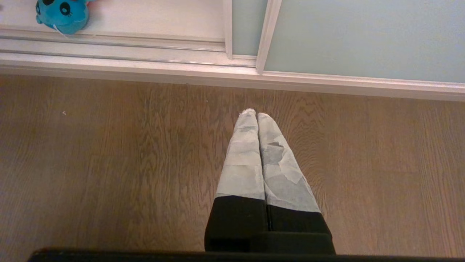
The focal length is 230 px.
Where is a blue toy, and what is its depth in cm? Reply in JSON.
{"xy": [62, 14], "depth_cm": 56.8}
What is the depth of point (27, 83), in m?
0.685
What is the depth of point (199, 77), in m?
0.670
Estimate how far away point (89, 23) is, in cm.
64.6
